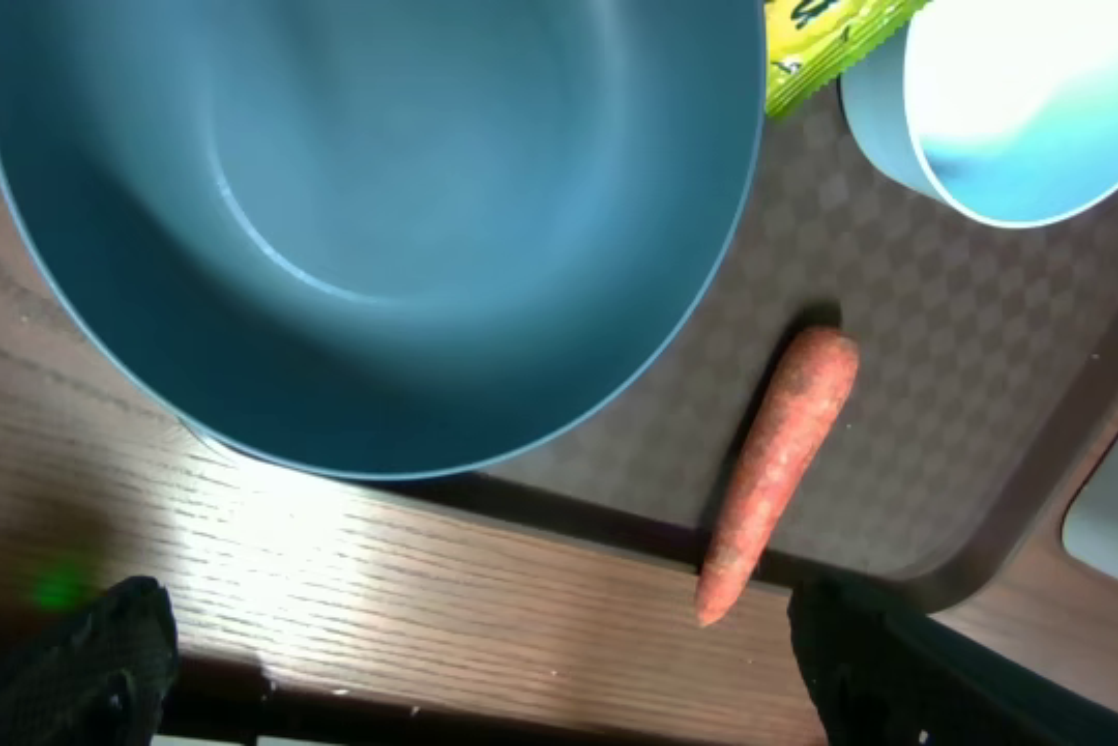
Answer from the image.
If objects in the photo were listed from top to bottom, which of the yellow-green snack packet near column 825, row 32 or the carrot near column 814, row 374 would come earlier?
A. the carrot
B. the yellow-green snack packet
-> B. the yellow-green snack packet
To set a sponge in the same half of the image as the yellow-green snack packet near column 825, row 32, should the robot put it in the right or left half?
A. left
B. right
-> B. right
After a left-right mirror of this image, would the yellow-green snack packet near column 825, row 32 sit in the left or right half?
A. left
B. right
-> A. left
